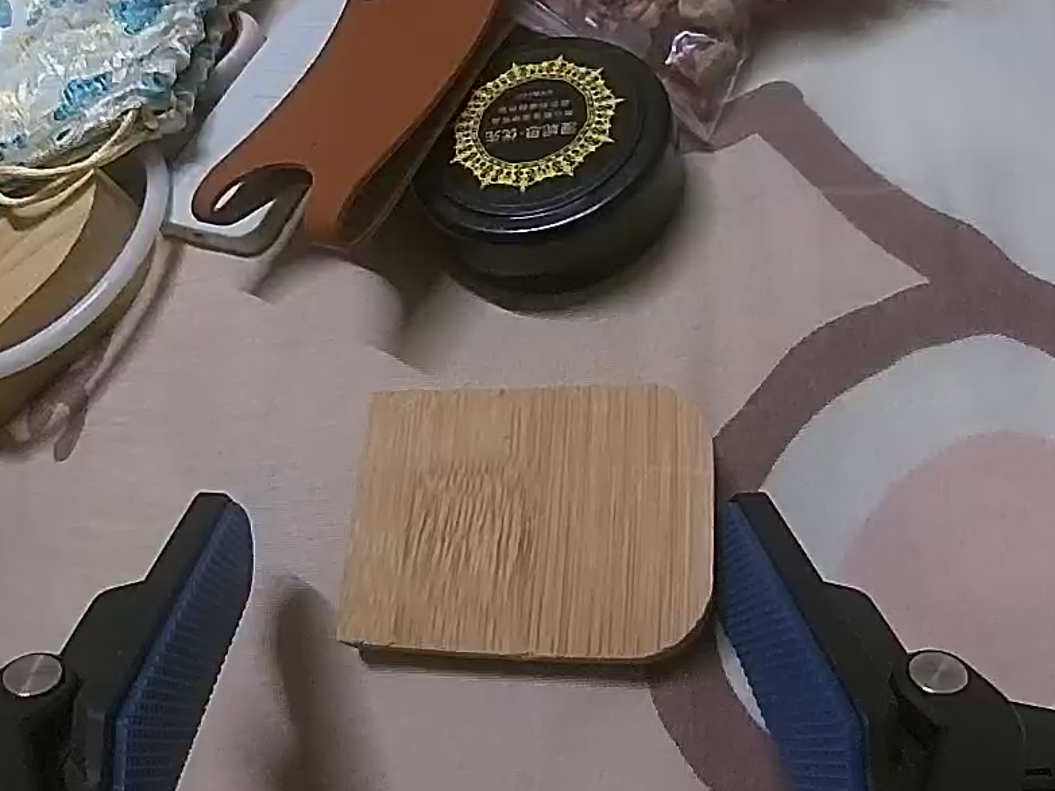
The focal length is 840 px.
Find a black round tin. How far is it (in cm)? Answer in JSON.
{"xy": [556, 173], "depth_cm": 13.5}
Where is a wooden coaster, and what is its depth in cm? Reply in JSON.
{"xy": [541, 525], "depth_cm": 11.6}
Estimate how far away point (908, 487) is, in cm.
10.4
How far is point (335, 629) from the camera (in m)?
0.123
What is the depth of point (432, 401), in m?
0.132
